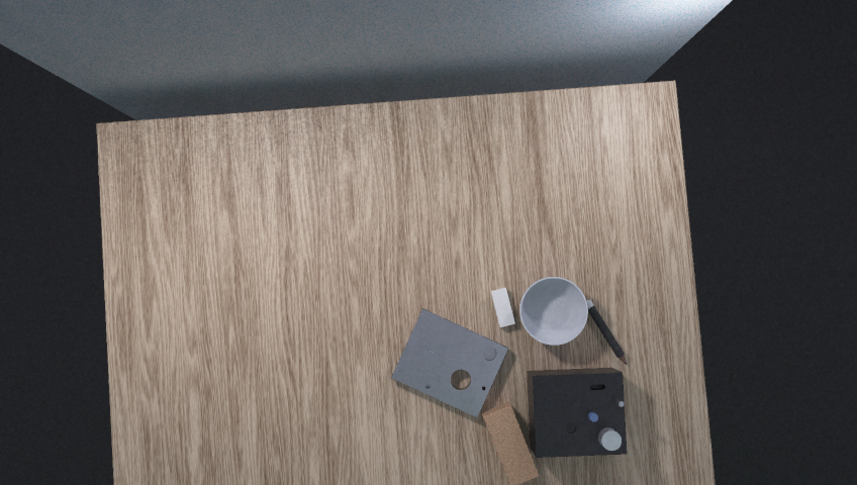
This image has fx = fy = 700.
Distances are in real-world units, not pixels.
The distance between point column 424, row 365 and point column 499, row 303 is 16.3 cm.
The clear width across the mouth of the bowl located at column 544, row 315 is 10.7 cm.
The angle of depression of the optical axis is 87 deg.
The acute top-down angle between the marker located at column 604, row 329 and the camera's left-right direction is 58 deg.
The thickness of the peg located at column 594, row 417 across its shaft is 1.3 cm.
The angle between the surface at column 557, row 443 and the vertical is 90 deg.
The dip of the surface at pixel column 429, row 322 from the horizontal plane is 0 deg.
